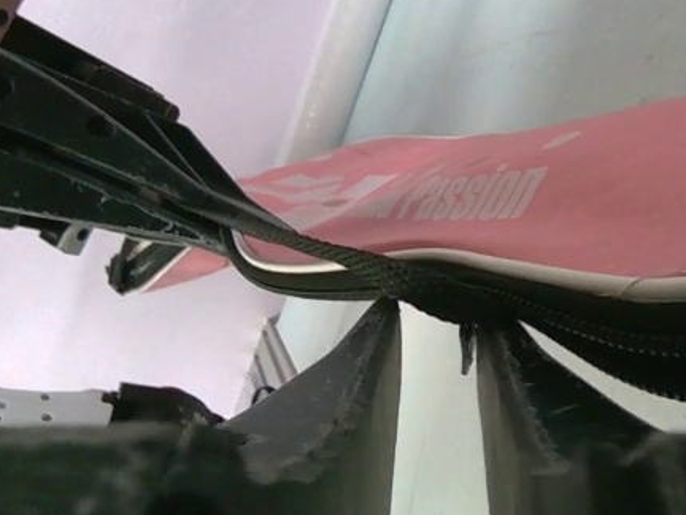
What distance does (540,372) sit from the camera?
0.097 m

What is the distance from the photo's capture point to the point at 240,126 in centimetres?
78.1

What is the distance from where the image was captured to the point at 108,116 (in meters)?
0.251

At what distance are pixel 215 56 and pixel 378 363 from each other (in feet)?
2.319

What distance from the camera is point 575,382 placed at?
0.093 metres

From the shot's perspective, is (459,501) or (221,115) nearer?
(459,501)

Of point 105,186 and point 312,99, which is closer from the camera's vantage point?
point 105,186

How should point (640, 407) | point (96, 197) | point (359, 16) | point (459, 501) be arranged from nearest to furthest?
point (640, 407) → point (96, 197) → point (459, 501) → point (359, 16)

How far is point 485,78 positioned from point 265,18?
1.258ft

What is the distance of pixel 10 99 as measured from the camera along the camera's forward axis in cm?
23.5

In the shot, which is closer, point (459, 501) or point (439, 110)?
point (459, 501)

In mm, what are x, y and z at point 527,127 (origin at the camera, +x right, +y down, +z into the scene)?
(105, -73, 375)

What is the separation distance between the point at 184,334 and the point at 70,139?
59.2 centimetres

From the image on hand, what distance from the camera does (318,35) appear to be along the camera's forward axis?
77.3 cm

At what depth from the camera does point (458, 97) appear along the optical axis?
1.598 feet

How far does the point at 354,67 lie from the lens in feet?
2.465

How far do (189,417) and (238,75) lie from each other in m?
0.404

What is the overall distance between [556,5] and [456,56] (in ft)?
0.445

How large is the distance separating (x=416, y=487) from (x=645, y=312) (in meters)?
0.299

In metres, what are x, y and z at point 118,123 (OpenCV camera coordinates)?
(-0.085, -0.052, 0.276)

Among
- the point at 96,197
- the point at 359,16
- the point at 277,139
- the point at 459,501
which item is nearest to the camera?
the point at 96,197

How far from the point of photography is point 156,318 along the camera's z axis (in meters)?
0.808

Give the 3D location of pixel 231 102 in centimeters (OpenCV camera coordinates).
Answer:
(-12.1, -17.2, 77.3)
